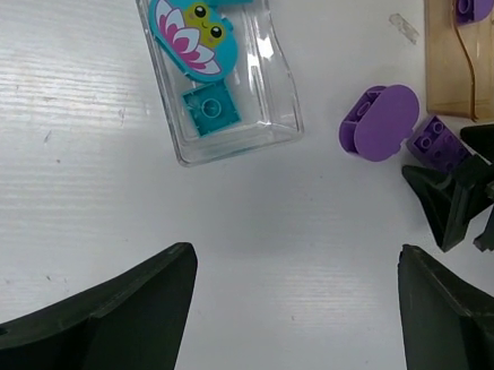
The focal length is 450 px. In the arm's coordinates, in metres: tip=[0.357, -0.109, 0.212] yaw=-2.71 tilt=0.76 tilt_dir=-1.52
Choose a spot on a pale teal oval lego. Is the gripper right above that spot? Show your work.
Pale teal oval lego: pixel (206, 60)
Where the gripper would land: (210, 180)
Gap right in the image ~ -0.005 m
Gap up in the image ~ 0.082 m
Image right, in the arm's axes = (cos(yaw), sin(yaw)) = (cos(-2.71), sin(-2.71)) = (-0.908, -0.418)
Image up, in the arm's axes = (-sin(yaw), cos(yaw)) = (0.418, -0.908)
Move = gap right * image right + gap up * image up = -0.005 * (-0.908, -0.418) + 0.082 * (0.418, -0.908) = (0.039, -0.072) m
Target = tip + move = (0.357, -0.109) + (0.039, -0.072) = (0.396, -0.181) m
Length of the move = sqrt(0.039**2 + (-0.072)**2) = 0.082 m
Lined up (within 0.02 m)? 0.082 >= 0.02, so no
